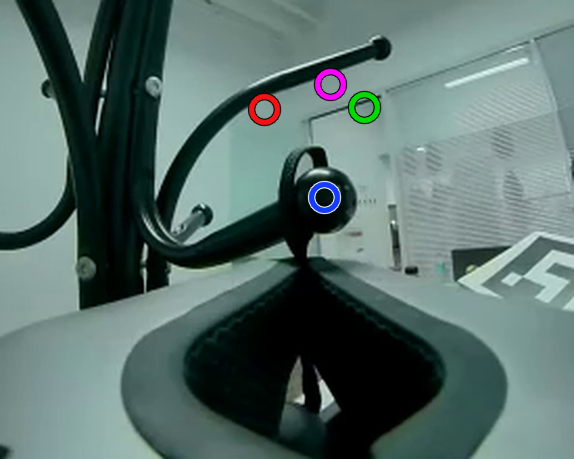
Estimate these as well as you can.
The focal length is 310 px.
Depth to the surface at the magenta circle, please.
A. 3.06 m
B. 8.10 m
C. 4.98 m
A
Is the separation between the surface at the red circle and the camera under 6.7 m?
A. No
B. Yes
B
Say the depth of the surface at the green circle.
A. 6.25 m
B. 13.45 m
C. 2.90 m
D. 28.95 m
C
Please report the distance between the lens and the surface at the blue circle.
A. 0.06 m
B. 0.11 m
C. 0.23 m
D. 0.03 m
B
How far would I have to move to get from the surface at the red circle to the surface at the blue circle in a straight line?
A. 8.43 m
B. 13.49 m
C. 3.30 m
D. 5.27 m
C
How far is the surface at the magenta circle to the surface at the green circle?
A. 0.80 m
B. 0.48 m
B
